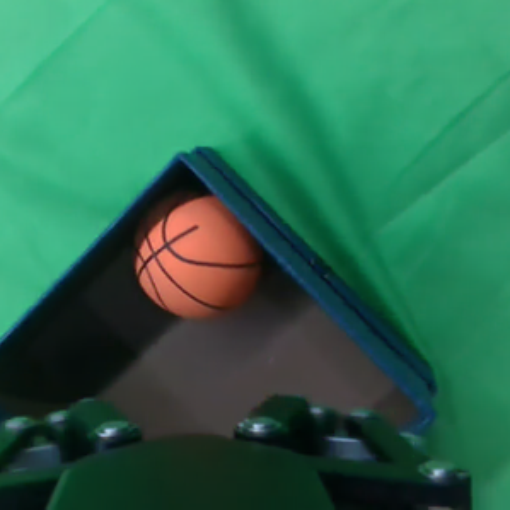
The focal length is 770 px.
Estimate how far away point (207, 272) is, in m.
0.334
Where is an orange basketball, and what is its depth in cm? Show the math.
Pixel: (198, 255)
Edges: (155, 303), (240, 224)
Apparent size = √((240 − 155)² + (303 − 224)²) = 116 px
Real size ≈ 5.2 cm
Distance = focal length × real size / apparent size = 770 × 5.2 / 116 = 34.5 cm
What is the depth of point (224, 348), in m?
0.393
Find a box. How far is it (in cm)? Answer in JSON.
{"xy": [186, 372], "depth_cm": 39.7}
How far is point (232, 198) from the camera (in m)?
0.336
